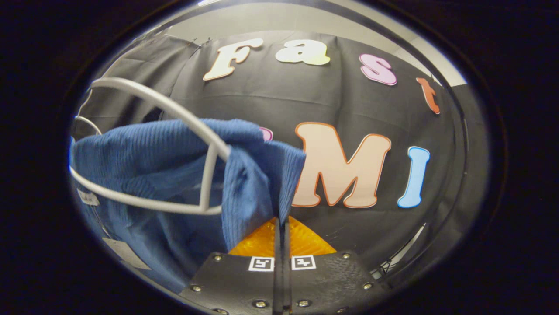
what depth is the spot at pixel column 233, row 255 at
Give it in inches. Around 2.7 inches.
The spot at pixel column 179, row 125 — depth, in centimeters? About 9.2 centimeters from the camera.
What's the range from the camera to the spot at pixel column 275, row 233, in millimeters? Roughly 110 millimeters.
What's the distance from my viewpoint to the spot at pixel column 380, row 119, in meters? It's about 0.399 meters away.
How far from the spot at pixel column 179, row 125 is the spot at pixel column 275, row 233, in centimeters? About 13.6 centimeters, straight-line.
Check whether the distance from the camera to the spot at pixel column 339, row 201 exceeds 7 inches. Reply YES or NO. YES.
